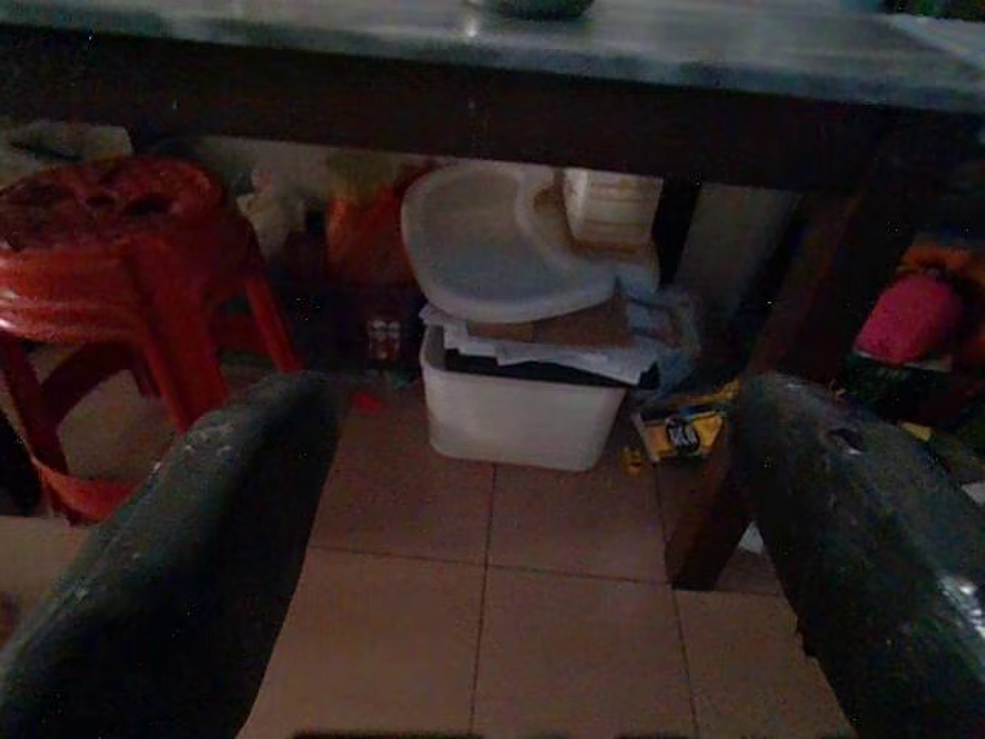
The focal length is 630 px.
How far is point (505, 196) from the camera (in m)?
1.117
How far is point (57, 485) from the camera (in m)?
0.820
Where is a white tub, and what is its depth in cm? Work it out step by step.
Location: (490, 419)
Opposite edges: (425, 385), (603, 444)
Apparent size = √((603 − 425)² + (444 − 385)²) = 188 px
Physical size ≈ 29.1 cm
Distance from the camera = focal length × physical size / apparent size = 630 × 29.1 / 188 = 97.5 cm
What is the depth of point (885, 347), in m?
0.915
